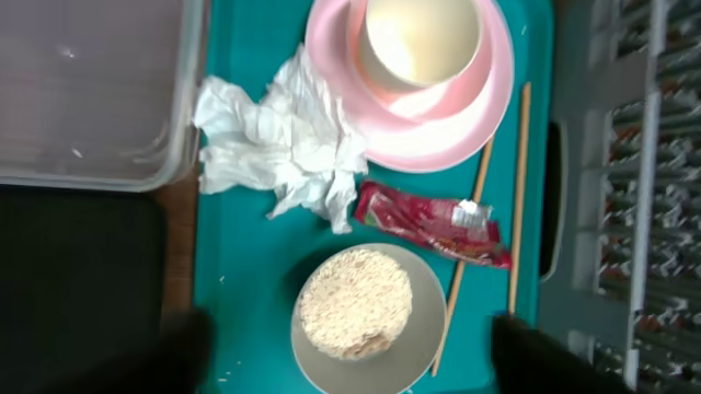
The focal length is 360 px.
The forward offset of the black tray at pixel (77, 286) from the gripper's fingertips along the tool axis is 13.0 centimeters.
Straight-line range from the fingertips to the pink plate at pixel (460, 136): 25.8 centimeters.
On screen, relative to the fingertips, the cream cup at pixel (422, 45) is higher.
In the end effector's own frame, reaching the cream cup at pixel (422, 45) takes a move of 4.8 centimeters to the right, 6.0 centimeters up and 19.4 centimeters forward.
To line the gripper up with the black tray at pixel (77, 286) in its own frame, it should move 19.9 centimeters to the left and 9.8 centimeters down.
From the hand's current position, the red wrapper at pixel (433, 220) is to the right.
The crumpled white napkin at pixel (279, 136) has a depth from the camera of 24.6 centimeters.
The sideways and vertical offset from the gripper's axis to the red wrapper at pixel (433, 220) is 7.2 centimeters to the right and 8.4 centimeters down.
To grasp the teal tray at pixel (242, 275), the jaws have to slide left.
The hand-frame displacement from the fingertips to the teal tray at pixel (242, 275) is 8.7 centimeters to the left, 10.8 centimeters down and 15.7 centimeters forward.
